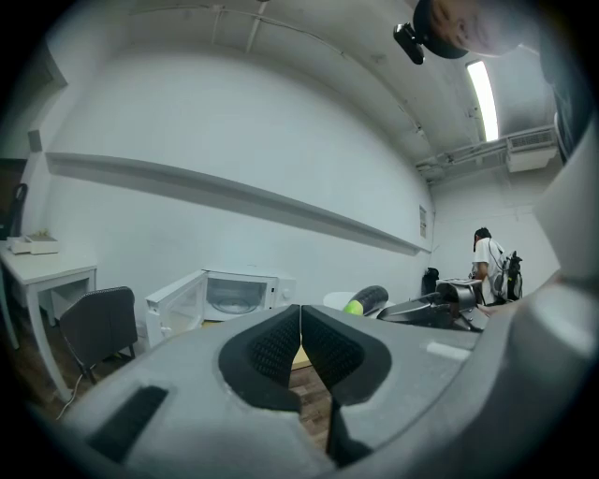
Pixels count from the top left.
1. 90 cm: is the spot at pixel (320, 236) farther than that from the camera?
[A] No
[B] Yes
[B]
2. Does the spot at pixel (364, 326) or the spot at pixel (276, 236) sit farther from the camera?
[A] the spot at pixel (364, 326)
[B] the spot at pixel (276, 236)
[B]
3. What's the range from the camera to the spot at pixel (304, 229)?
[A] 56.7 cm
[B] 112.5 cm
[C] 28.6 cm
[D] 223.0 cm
[B]
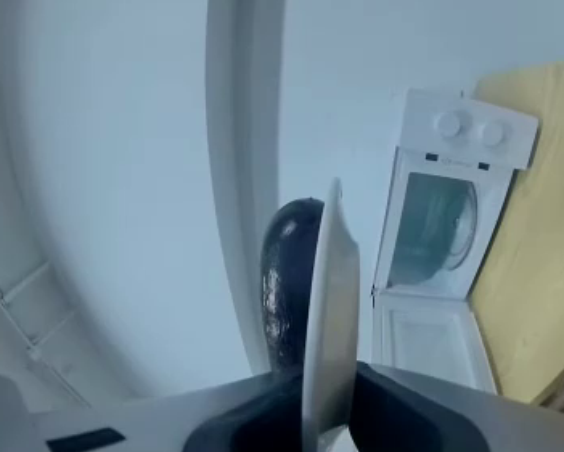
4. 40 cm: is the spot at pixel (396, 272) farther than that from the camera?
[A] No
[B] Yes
[B]
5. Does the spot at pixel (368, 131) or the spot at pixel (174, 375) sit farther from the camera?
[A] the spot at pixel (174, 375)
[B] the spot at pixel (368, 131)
[A]
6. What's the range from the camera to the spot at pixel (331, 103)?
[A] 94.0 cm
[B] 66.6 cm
[B]
